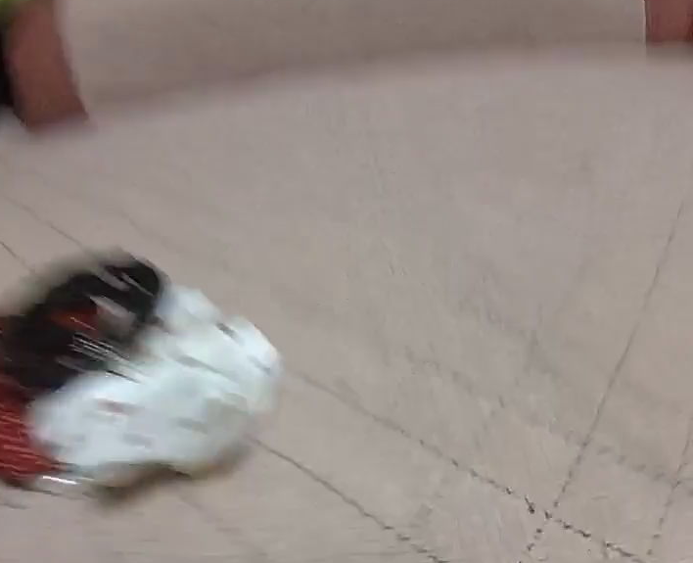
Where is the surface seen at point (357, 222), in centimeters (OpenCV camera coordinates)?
(0.7, -3.8, 38.7)

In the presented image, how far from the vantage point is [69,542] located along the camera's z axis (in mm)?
172

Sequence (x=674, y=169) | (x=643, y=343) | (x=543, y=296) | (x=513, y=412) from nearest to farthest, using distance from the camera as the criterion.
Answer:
(x=513, y=412)
(x=643, y=343)
(x=543, y=296)
(x=674, y=169)

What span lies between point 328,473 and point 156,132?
48.1cm

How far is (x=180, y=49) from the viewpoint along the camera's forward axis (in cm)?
59.5

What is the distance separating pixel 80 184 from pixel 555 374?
18.17 inches

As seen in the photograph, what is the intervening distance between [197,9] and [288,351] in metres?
0.474

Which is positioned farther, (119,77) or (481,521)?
(119,77)

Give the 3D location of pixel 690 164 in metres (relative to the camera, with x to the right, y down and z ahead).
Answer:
(0.279, -0.109, 0.434)

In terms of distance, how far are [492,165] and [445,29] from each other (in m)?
0.244

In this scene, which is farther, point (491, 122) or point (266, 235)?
point (491, 122)

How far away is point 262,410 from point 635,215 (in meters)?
0.293

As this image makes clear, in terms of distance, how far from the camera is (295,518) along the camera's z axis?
18.0 centimetres

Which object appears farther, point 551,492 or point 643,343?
point 643,343

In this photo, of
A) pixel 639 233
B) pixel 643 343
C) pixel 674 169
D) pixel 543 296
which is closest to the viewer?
pixel 643 343

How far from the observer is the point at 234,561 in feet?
0.542

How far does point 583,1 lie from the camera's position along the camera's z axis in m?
0.608

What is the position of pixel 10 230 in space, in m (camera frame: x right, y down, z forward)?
(-0.280, -0.055, 0.452)

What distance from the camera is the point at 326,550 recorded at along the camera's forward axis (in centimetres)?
16.8

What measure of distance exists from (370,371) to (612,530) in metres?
0.118

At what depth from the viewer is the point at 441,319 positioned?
27.9 cm

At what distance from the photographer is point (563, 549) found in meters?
0.161

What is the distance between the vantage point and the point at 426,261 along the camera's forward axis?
33.3 cm
